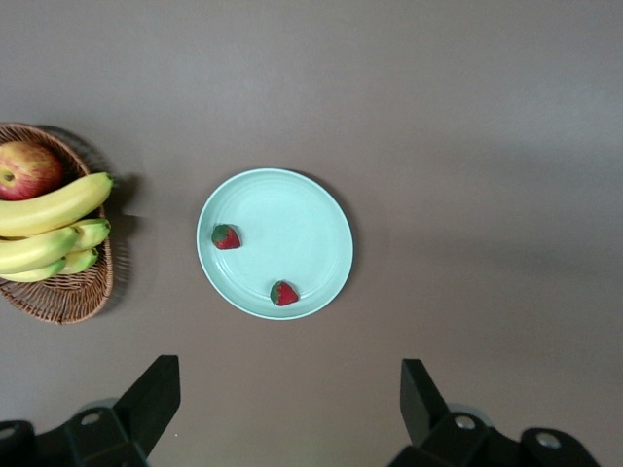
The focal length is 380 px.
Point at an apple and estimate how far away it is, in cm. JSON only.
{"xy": [29, 168], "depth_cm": 43.4}
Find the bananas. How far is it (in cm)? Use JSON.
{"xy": [54, 206], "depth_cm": 43.3}
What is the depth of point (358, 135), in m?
0.437
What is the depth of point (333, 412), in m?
0.565
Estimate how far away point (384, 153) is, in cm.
44.0
